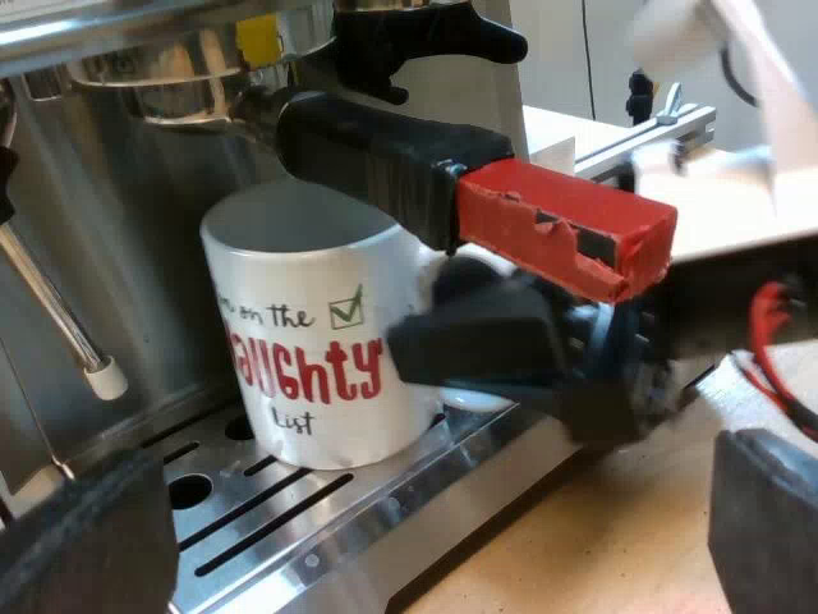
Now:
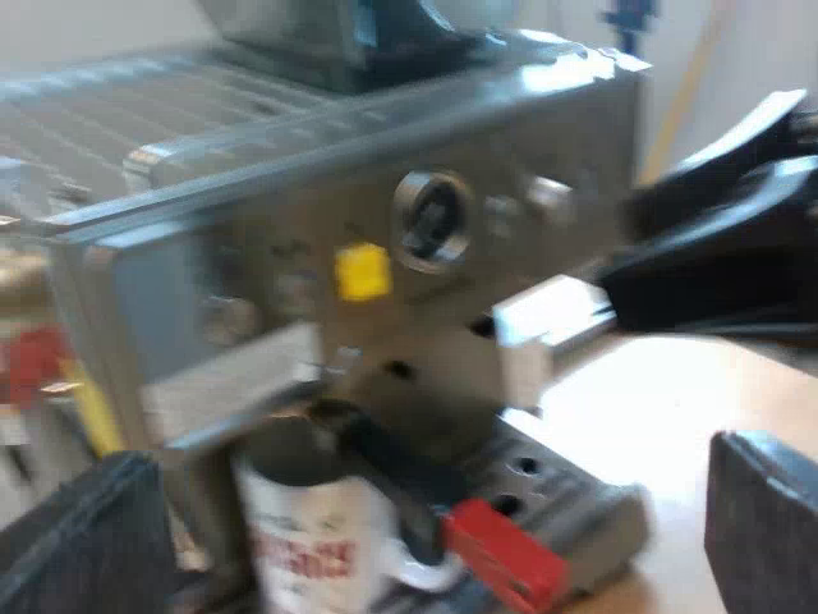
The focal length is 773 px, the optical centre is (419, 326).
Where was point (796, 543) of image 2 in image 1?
on the gripper
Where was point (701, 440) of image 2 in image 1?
hidden
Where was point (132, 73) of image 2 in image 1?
out of view
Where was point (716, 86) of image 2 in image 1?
out of view
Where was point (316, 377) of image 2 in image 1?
out of view
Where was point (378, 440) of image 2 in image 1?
[356, 113]
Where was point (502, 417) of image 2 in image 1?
hidden
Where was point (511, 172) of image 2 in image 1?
out of view
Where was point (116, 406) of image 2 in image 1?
out of view
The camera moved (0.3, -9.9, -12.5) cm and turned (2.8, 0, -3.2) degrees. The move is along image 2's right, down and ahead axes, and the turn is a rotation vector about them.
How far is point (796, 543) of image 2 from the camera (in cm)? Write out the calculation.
Match in image 1: it moves with the camera, so can't triangulate
Depth by eye ≈ 9.1 cm
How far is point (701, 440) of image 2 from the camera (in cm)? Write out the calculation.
Match in image 1: hidden, so can't triangulate
Depth by eye ≈ 65.1 cm
